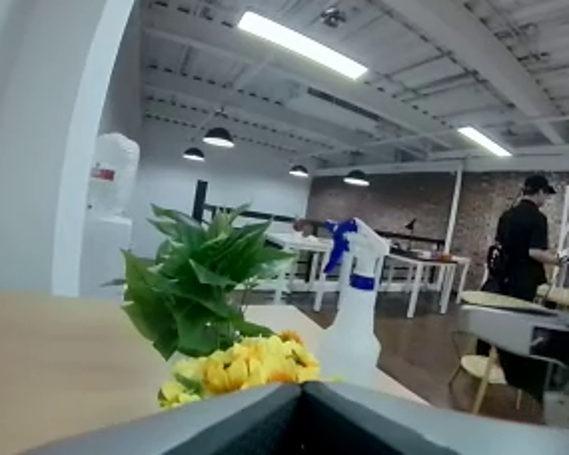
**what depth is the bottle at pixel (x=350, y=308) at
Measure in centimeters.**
40.1 cm

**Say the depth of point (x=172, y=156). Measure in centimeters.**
468.4 cm

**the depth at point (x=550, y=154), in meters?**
3.573 m

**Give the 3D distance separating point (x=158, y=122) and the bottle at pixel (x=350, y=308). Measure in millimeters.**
5007 mm

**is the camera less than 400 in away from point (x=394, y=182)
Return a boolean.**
true

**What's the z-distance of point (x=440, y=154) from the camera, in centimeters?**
460.9 cm

